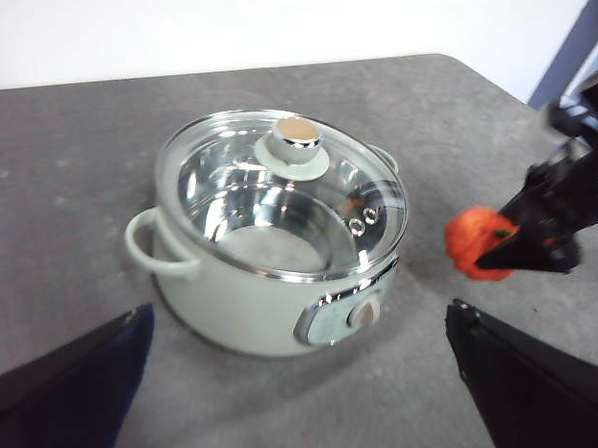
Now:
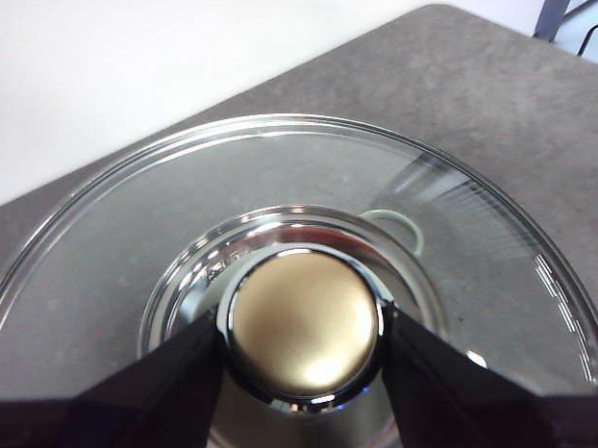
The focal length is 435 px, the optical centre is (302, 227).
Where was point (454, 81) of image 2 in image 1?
[445, 109]
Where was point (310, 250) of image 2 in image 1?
moved
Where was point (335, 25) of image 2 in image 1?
[358, 41]
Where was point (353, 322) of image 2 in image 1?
moved
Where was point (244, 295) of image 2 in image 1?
moved
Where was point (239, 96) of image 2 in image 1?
[264, 69]
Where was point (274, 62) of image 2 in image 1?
[300, 53]
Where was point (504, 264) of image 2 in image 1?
hidden
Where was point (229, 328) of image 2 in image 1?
moved
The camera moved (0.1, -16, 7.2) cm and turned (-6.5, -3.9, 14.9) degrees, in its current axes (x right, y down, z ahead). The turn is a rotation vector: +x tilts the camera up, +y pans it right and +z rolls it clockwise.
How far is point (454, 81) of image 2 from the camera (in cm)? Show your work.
Match in image 1: (445, 109)
Lens distortion: small
With the camera's turn undone = (445, 109) rotated by (6.5, 3.9, -14.9) degrees = (441, 11)
Parallax in y = 11 − 81 = -70 px
Pixels from centre = 11 − 227 = -216 px
Depth = (focal length × move down − pixels from centre × move ahead) / parallax = (435 × (-16) − (-216) × 7.2) / (-70) = (-6960 − (-1555.2)) / (-70) = -5404.8 / (-70) = 77.2 cm
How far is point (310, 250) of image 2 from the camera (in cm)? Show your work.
Match in image 1: it moved, so can't triangulate
Depth ≈ 11.9 cm
